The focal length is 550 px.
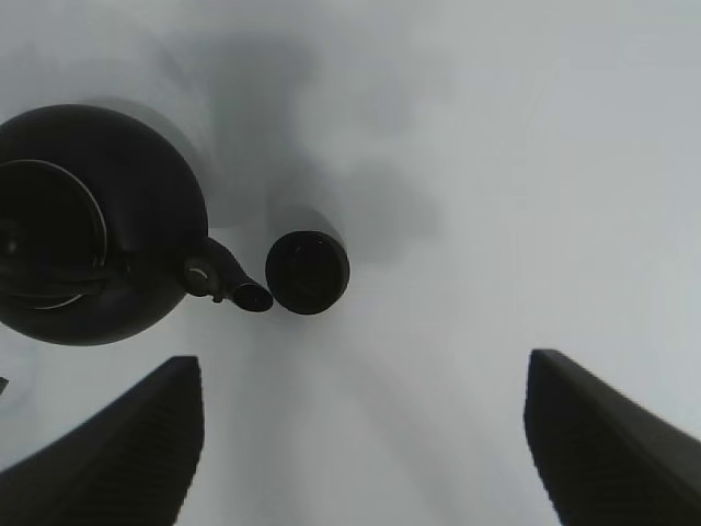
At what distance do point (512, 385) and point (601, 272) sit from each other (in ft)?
0.747

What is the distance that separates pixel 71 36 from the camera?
0.363 m

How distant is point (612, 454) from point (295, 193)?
282 millimetres

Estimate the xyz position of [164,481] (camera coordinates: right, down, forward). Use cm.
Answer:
(-2.4, 3.1, 7.2)

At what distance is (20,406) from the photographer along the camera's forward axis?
1.319 feet

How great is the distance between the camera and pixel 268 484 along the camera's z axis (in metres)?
0.366

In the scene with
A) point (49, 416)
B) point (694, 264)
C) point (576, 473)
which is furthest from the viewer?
point (49, 416)

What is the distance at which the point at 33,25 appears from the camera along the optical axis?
14.47 inches

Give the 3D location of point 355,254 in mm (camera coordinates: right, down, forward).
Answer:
(3, 7, 338)

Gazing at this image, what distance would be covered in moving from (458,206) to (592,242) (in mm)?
74

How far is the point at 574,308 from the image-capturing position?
304mm

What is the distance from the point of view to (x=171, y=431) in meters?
0.085

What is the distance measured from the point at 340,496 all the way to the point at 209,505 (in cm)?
28.9

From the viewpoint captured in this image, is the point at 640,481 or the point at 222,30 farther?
the point at 222,30

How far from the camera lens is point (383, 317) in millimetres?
336

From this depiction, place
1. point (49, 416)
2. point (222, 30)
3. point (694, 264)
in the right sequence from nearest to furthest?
1. point (694, 264)
2. point (222, 30)
3. point (49, 416)

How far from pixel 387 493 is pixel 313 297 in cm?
13.3

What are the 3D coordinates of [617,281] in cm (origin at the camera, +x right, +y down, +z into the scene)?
(14.3, 2.0, 29.7)

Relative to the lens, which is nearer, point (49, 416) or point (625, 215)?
point (625, 215)

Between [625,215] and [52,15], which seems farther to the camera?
[52,15]

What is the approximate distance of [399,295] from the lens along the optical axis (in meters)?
0.332

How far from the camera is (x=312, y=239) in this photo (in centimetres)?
32.0

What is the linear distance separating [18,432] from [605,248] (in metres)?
0.417
